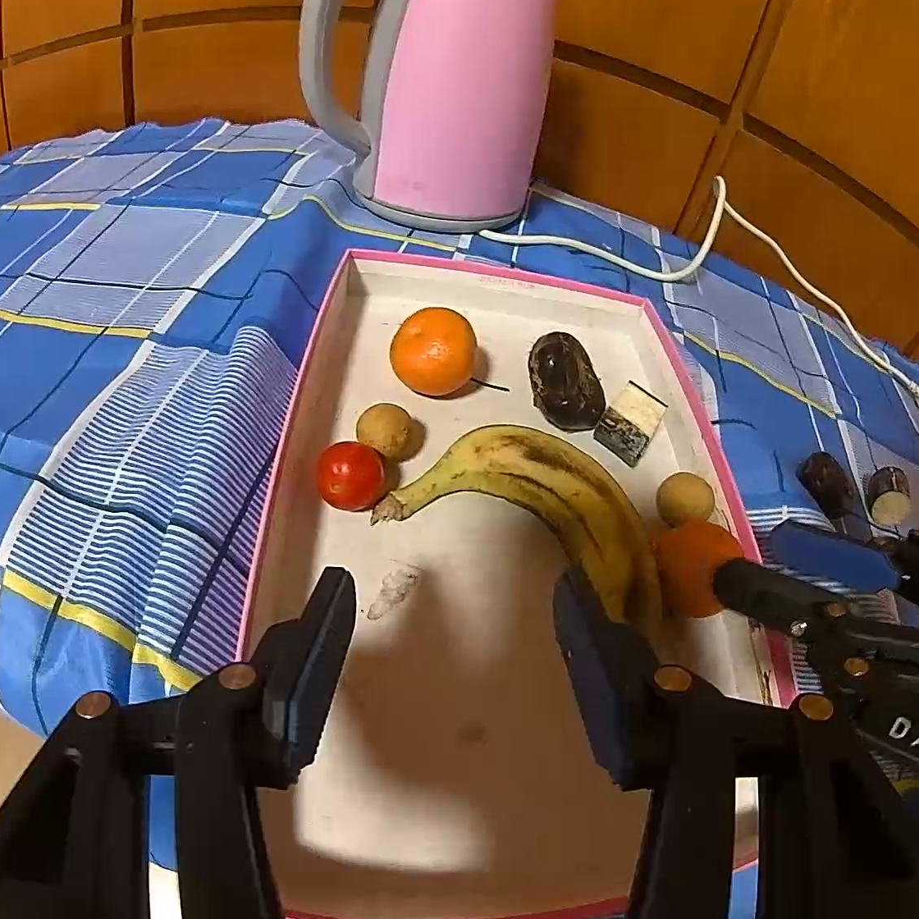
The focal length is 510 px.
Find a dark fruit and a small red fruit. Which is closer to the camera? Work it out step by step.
Dark fruit: pixel (563, 380), depth ≈ 22.1 cm
Small red fruit: pixel (349, 472), depth ≈ 17.9 cm
Compare the depths: 17.9 < 22.1
Answer: small red fruit
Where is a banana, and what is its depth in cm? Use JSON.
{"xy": [540, 472], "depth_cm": 19.3}
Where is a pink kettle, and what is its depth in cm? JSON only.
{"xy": [458, 65], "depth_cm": 26.1}
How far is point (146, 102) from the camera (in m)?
0.48
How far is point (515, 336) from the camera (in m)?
0.28
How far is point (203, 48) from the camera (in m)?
0.43
